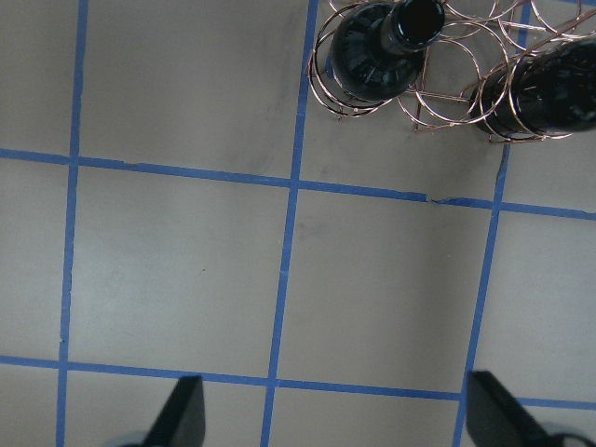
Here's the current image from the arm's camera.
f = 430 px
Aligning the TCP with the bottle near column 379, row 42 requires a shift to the right.
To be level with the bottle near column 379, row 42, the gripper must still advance 4.9 inches.
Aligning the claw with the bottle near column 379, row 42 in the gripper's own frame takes 1.5 inches right and 6.4 inches up.
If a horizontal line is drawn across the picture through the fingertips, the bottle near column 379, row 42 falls above it.
